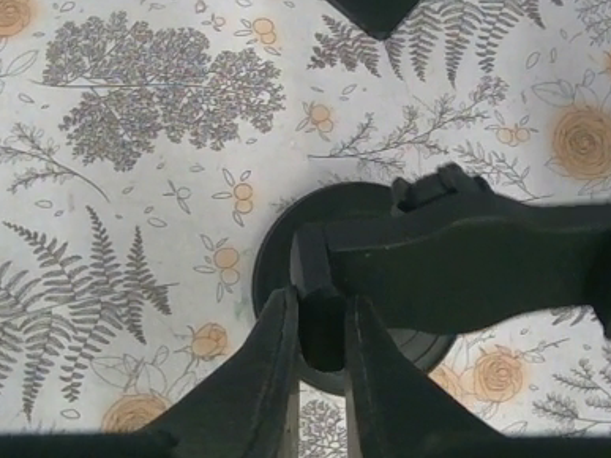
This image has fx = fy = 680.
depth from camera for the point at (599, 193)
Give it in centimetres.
37.7 cm from the camera.
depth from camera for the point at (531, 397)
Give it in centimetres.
35.7 cm from the camera.
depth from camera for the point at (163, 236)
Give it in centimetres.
36.3 cm from the camera.
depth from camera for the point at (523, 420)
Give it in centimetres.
35.5 cm from the camera.
